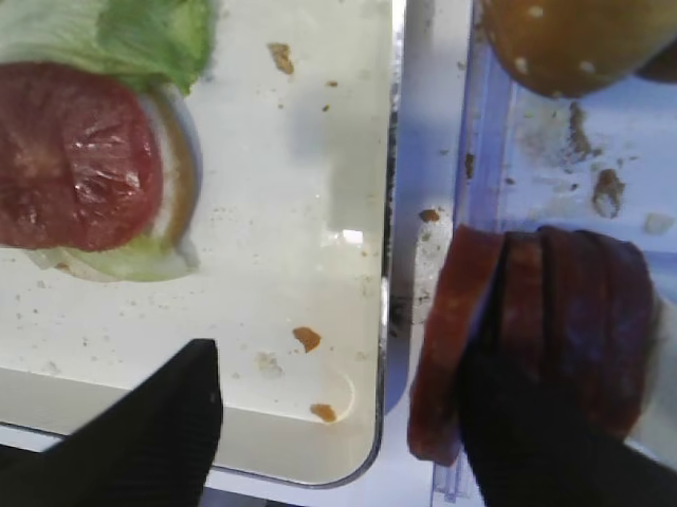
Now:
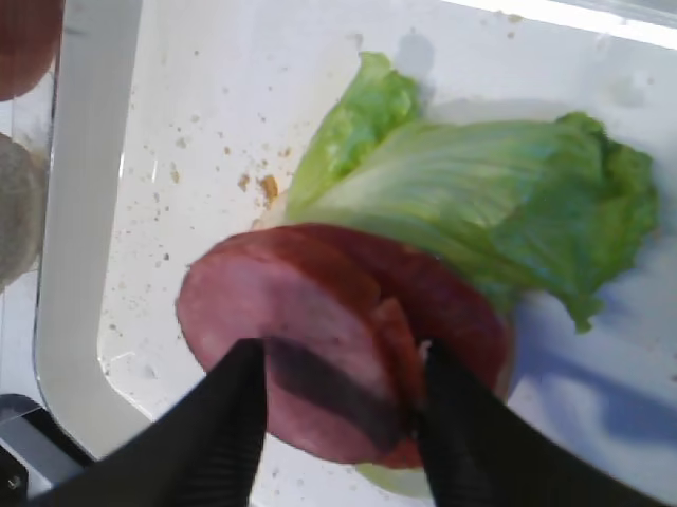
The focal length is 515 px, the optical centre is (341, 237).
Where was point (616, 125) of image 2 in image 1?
out of view
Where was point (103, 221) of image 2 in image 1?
out of view
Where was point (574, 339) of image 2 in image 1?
[209, 118]
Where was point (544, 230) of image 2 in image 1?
[135, 31]
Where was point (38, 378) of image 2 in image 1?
out of view
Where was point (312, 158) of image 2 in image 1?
out of view
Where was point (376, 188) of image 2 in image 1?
[2, 33]
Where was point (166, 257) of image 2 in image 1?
out of view
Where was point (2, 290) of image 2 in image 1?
out of view
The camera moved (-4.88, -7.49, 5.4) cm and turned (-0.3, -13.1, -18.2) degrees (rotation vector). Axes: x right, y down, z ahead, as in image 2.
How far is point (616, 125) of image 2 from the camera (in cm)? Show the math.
Same point in image 1: out of view, so can't triangulate
Depth ≈ 12.0 cm
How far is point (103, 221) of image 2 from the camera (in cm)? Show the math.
Same point in image 1: out of view, so can't triangulate
Depth ≈ 21.7 cm
